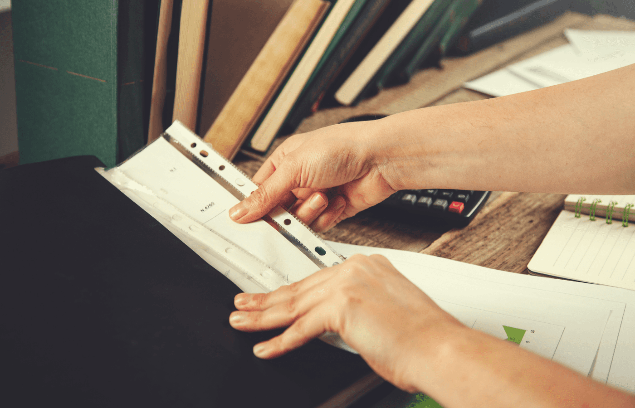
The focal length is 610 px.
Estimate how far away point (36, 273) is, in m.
0.370
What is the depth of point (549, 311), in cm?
41.8
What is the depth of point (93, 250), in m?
0.392
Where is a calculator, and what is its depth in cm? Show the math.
Pixel: (433, 198)
Endpoints: (341, 122), (471, 220)
Apparent size = √((471 - 341)² + (220 - 122)²) = 163 px
True size ≈ 14.0 cm
Distance = focal length · true size / apparent size = 610 · 14.0 / 163 = 52.4 cm
